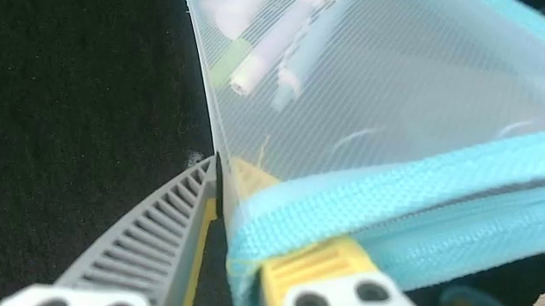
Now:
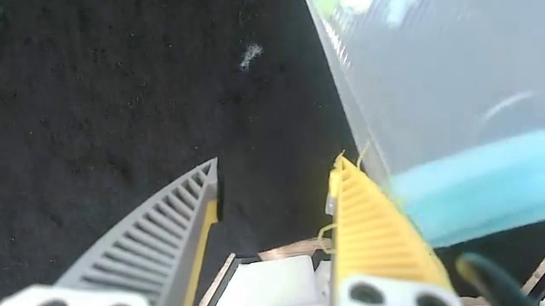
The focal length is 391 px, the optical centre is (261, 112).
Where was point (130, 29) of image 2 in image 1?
[79, 151]
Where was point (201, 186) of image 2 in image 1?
on the gripper
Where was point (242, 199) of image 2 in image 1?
out of view
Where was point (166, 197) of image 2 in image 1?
on the gripper
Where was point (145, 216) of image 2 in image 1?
on the gripper
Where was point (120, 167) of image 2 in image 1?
hidden
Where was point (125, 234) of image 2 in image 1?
on the gripper
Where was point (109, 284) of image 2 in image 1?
on the gripper
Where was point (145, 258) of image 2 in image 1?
on the gripper
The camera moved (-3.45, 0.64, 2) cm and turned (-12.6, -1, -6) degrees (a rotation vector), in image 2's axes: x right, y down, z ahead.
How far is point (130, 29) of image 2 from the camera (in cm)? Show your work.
In image 1: (79, 151)
Lens distortion: small
Without the rotation = (79, 151) rotated by (12.6, 1, 6) degrees = (87, 46)
Disparity in x = 87 − 130 = -43 px
Pixels from centre = 87 − 261 = -174 px
Depth = (focal length × move right − pixels from centre × move ahead) / disparity = (391 × (-3.45) − (-174) × 2) / (-43) = (-1348.95 − (-348)) / (-43) = -1000.95 / (-43) = 23.3 cm
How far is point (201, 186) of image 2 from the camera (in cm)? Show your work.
In image 1: it moves with the camera, so can't triangulate
Depth ≈ 12.4 cm
